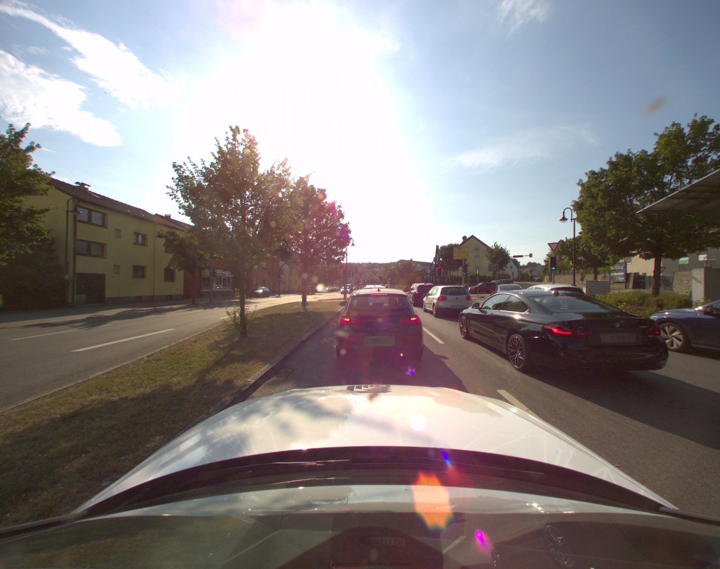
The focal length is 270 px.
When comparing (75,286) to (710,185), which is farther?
(75,286)

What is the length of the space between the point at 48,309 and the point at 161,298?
902cm

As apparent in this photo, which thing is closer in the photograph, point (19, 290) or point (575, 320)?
point (575, 320)

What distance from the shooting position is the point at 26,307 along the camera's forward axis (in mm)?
15424

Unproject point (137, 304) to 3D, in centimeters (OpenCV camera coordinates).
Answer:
(-1828, 168, 2167)

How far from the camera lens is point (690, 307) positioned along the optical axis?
566cm

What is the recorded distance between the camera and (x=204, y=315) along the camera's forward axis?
47.2 ft

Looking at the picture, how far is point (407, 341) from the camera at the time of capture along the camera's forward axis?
16.3ft

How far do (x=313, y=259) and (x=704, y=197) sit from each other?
54.1ft

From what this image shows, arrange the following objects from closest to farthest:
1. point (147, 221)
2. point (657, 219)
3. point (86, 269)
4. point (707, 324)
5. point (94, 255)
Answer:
point (707, 324), point (657, 219), point (86, 269), point (94, 255), point (147, 221)

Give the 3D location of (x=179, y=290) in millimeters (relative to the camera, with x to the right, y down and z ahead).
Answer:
(-19011, 786, 27653)

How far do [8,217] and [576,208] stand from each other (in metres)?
26.8

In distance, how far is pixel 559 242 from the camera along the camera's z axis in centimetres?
2174

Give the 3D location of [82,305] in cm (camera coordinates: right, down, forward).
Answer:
(-1918, 154, 1829)

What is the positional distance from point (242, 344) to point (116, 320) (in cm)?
1075

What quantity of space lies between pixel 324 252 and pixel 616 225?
14.2 m

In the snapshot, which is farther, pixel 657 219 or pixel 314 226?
pixel 314 226

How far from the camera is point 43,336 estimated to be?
8.73 meters

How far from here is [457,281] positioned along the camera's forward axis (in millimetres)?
56258

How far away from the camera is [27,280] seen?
15442 mm

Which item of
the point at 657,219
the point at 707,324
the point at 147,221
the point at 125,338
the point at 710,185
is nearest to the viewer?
the point at 707,324

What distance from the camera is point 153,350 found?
6.48 meters

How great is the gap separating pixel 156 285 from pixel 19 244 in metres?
13.6
